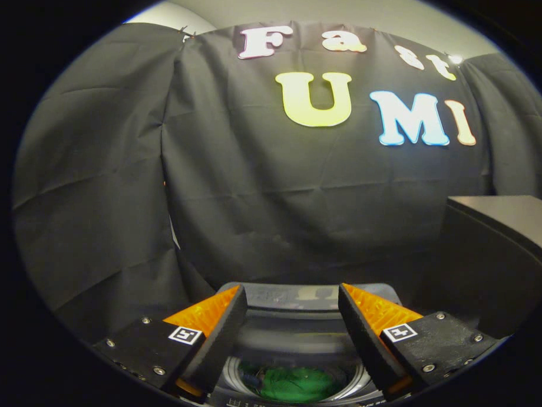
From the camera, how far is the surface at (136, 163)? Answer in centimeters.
52.9 cm

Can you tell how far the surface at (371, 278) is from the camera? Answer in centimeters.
73.5 cm

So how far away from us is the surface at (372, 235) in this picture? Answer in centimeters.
70.4 cm

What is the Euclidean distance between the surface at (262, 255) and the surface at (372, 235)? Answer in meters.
0.459 m

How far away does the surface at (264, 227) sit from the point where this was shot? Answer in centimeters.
72.2 cm

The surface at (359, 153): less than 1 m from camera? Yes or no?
Yes

